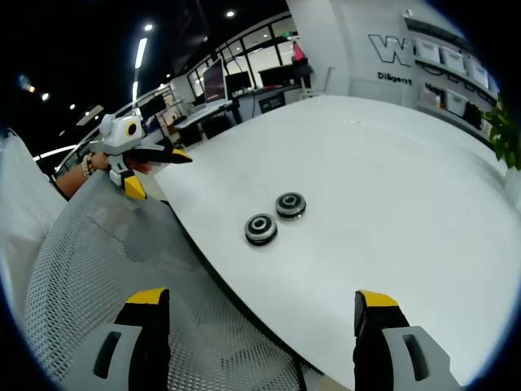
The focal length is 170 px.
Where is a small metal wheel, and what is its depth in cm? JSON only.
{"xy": [261, 226], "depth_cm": 21.9}
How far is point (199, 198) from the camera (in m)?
0.371
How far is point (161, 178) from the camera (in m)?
0.617
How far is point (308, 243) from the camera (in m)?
0.201
